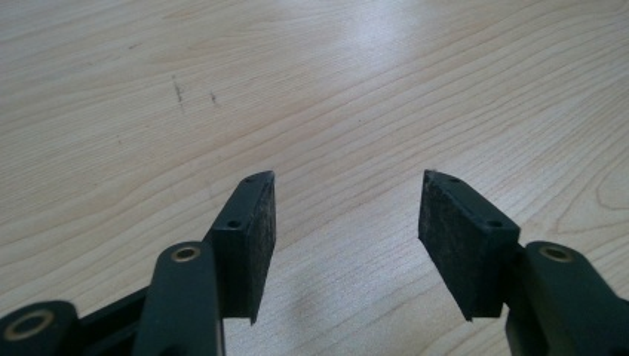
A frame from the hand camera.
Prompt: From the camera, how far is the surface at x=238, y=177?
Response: Around 17.7 cm

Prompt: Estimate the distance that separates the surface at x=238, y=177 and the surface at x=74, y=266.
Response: Around 9.0 cm

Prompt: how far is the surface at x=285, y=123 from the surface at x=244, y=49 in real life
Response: Around 8.3 cm

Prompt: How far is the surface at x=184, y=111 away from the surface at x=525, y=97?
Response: Around 21.1 cm

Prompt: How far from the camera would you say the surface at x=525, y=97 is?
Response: Around 19.1 cm

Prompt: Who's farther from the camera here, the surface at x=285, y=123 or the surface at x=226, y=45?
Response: The surface at x=226, y=45

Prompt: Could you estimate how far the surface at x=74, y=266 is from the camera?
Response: Around 15.7 cm

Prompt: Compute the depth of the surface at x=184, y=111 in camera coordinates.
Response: Around 20.8 cm

